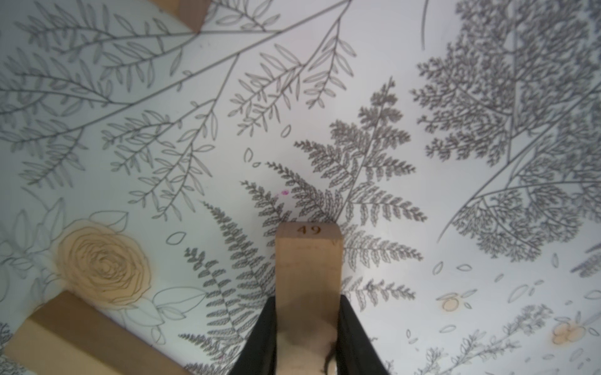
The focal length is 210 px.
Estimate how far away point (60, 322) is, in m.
0.09
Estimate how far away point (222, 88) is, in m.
0.07
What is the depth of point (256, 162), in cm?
8.1
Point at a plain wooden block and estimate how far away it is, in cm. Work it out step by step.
Position in the image: (307, 242)
Opposite edges: (275, 298), (339, 298)
Size in pixels = 339 - 275 = 64 px
Physical size ≈ 2.5 cm
Depth = focal length · physical size / size in pixels = 210 · 2.5 / 64 = 8.2 cm
